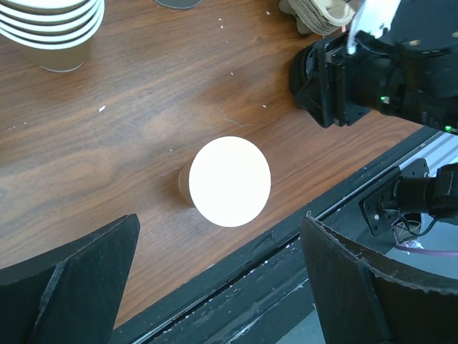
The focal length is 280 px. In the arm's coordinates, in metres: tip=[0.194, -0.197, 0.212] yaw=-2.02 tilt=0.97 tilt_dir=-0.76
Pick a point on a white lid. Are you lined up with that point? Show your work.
White lid: at (230, 173)
Going straight down, the gripper lands at: (153, 204)
Gap right in the picture ~ 0.057 m
Gap up in the picture ~ 0.033 m
Picture right, in the arm's axes = (cos(yaw), sin(yaw)) = (cos(-2.02), sin(-2.02)) = (-0.434, -0.901)
Picture up, in the arm's axes = (-sin(yaw), cos(yaw)) = (0.901, -0.434)
Move = gap right * picture right + gap up * picture up = 0.057 * (-0.434, -0.901) + 0.033 * (0.901, -0.434) = (0.005, -0.066) m
Goal = tip + move = (0.194, -0.197) + (0.005, -0.066) = (0.199, -0.263) m
Distance to move = sqrt(0.005**2 + (-0.066)**2) = 0.066 m
Lined up (within 0.02 m)? 0.066 >= 0.02, so no
